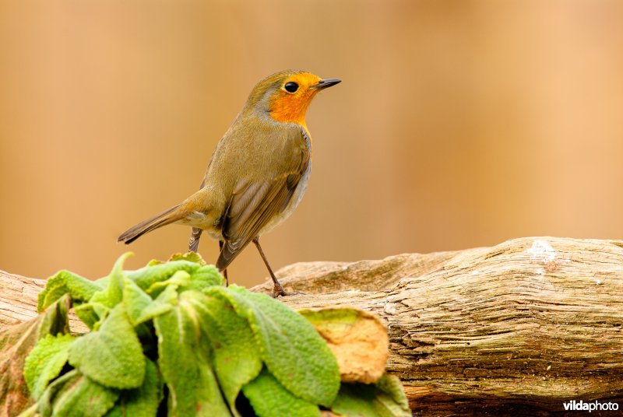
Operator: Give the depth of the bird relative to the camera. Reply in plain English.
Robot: Roughly 466 mm.
